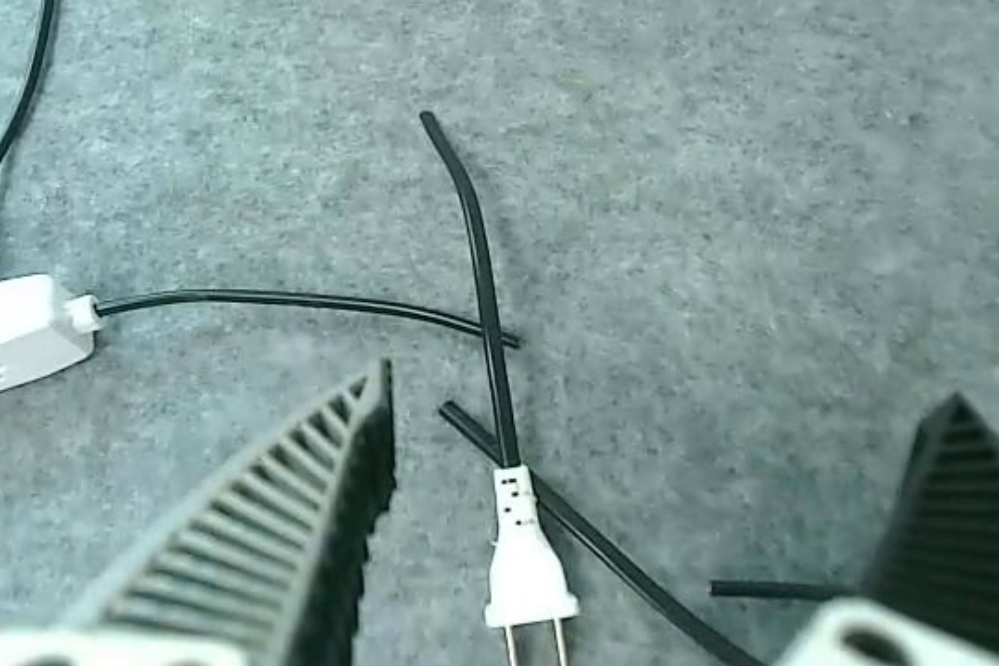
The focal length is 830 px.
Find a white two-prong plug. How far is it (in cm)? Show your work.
Location: (527, 579)
Endpoints: (490, 573), (564, 573)
Size in pixels = 564 - 490 = 74 px
Actual size ~ 1.9 cm
Distance from the camera = focal length * actual size / size in pixels = 830 * 1.9 / 74 = 21.3 cm
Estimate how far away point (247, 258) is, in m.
0.266
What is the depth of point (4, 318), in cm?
23.2
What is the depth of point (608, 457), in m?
0.236
